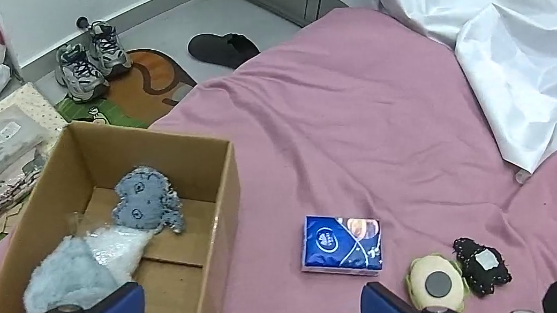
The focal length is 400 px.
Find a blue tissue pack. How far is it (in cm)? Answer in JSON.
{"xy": [340, 245], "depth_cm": 34.1}
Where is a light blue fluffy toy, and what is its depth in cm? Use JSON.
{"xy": [66, 282], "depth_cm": 24.7}
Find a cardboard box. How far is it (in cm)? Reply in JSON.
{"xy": [223, 210], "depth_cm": 28.8}
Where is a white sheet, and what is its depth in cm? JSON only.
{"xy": [472, 1], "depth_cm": 56.7}
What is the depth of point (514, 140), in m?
0.426
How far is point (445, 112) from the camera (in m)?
0.471
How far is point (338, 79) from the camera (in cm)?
49.4
